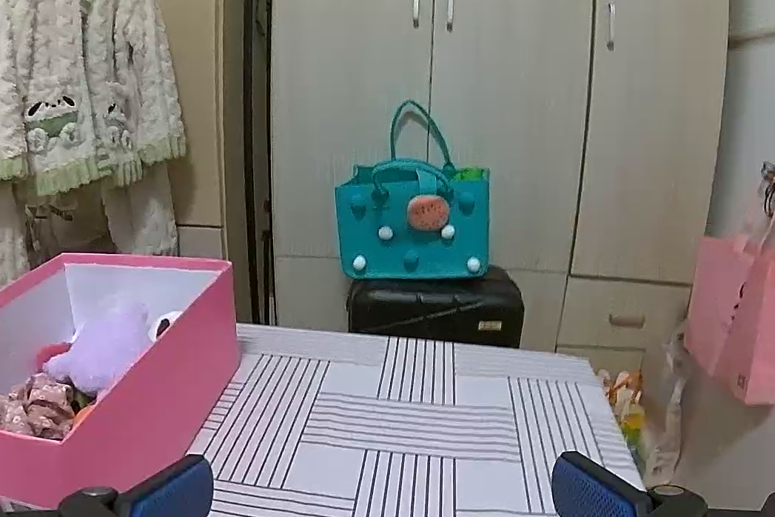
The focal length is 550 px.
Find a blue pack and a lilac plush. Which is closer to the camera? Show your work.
Blue pack: at (408, 218), depth ≈ 102.2 cm
Lilac plush: at (108, 341), depth ≈ 40.5 cm
Comparison: 40.5 < 102.2
Answer: lilac plush
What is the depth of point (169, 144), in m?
1.15
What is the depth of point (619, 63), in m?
1.03
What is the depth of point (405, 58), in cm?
107.1
